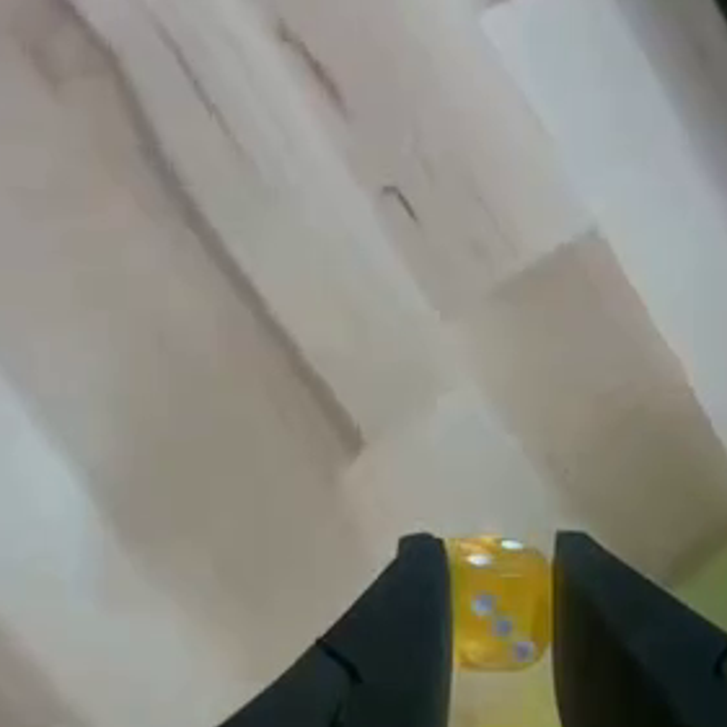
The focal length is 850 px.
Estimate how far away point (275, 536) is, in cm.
19.4
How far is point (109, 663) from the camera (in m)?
0.191
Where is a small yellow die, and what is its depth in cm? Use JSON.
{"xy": [498, 609], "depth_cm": 10.4}
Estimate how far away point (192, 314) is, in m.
0.187
